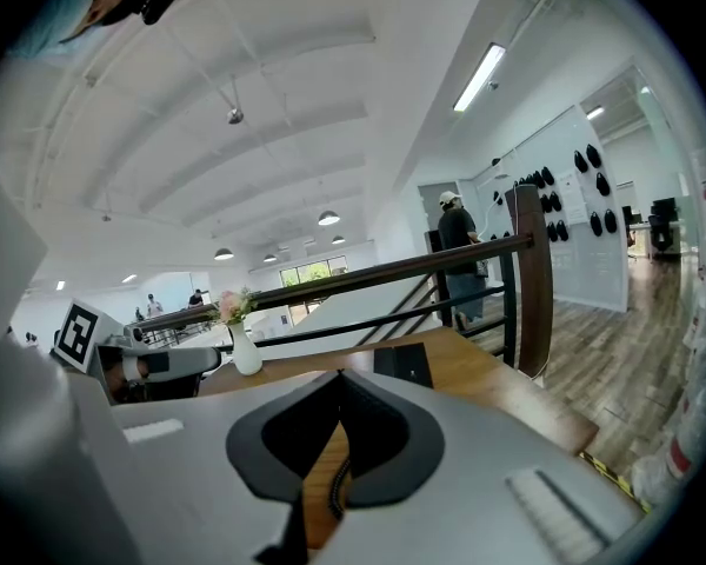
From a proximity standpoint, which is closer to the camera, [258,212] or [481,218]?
[481,218]

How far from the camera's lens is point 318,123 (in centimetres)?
273.4

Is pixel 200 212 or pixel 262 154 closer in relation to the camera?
pixel 262 154

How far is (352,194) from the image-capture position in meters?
5.462

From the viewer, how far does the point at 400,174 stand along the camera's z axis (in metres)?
2.457

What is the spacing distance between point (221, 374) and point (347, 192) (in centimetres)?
567.7

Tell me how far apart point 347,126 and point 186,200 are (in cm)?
435.5

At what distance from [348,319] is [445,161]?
144.76 inches

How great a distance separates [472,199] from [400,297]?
302.2 centimetres

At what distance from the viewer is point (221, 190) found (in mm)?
3590

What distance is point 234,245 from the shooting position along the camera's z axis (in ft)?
18.423

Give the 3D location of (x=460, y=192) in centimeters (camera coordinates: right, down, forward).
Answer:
(236.5, -195.9, 337.0)

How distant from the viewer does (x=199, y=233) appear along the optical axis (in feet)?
15.061

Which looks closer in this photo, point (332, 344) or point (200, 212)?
point (332, 344)

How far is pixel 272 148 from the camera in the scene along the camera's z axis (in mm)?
3008

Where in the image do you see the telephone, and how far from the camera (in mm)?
(401,364), 413 mm

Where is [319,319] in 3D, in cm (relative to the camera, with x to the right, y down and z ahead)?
(-43.4, 48.3, 226.1)

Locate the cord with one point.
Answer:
(334,498)

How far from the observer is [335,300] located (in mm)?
2352
